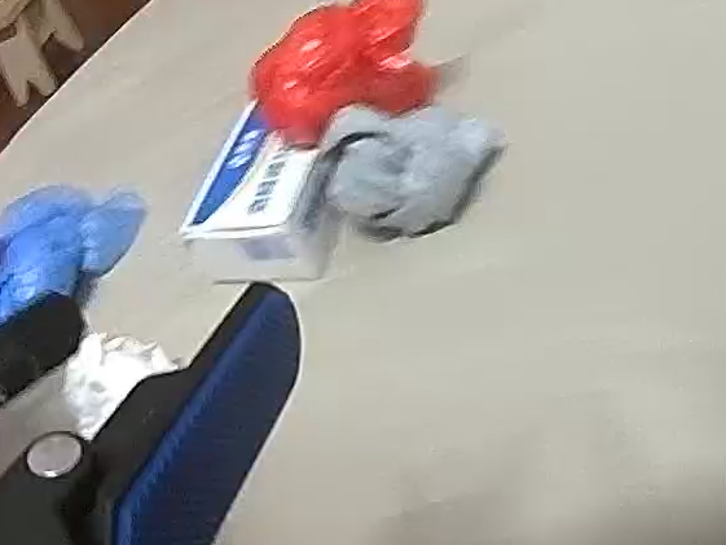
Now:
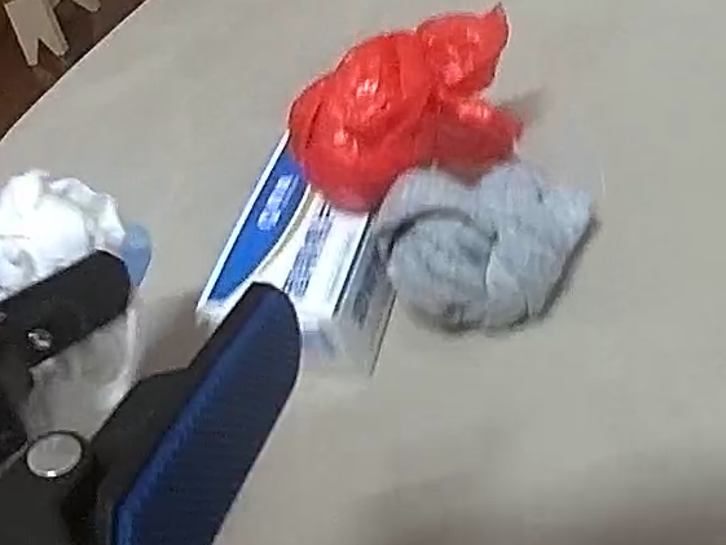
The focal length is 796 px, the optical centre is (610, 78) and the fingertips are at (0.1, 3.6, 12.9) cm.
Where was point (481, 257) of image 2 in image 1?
[399, 170]
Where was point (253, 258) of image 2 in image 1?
[226, 190]
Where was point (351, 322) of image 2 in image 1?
[303, 231]
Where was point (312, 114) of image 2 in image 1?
[267, 73]
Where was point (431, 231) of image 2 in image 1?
[359, 149]
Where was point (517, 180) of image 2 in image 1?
[433, 115]
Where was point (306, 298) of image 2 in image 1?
[265, 213]
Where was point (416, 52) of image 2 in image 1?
[349, 19]
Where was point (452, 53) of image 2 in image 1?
[378, 19]
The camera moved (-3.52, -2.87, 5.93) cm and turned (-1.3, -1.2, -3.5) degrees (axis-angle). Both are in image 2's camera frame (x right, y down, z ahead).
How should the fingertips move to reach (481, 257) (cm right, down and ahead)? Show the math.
In image 1: (399, 170)
Lens distortion: small
Without the rotation = (399, 170) rotated by (1.3, 1.2, 3.5) degrees = (413, 139)
Parallax in y = 139 - 257 = -118 px
Pixels from centre = 139 - 78 = 61 px
Depth = (focal length · move down - pixels from centre · move ahead) / parallax = (796 · (-2.87) - 61 · 5.93) / (-118) = (-2284.52 - 361.73) / (-118) = -2646.25 / (-118) = 22.4 cm
Right of the camera ≈ -3.7 cm
Down from the camera ≈ 5.2 cm
From the fingertips = (right, down, depth) - fingertips = (-3.7, 5.2, 22.4) - (0.1, 3.6, 12.9) = (-3.8, 1.6, 9.5) cm
Would closing now pinch that exact spot? no
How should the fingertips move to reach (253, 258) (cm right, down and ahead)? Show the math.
In image 1: (226, 190)
Lens distortion: noticeable, but triangulation still works here
Without the rotation = (226, 190) rotated by (1.3, 1.2, 3.5) degrees = (242, 148)
Parallax in y = 148 - 258 = -110 px
Pixels from centre = 148 - 78 = 70 px
Depth = (focal length · move down - pixels from centre · move ahead) / parallax = (796 · (-2.87) - 70 · 5.93) / (-110) = (-2284.52 - 415.1) / (-110) = -2699.62 / (-110) = 24.5 cm
Right of the camera ≈ -12.1 cm
Down from the camera ≈ 6.1 cm
From the fingertips = (right, down, depth) - fingertips = (-12.1, 6.1, 24.5) - (0.1, 3.6, 12.9) = (-12.2, 2.5, 11.6) cm
Would closing now pinch that exact spot? no
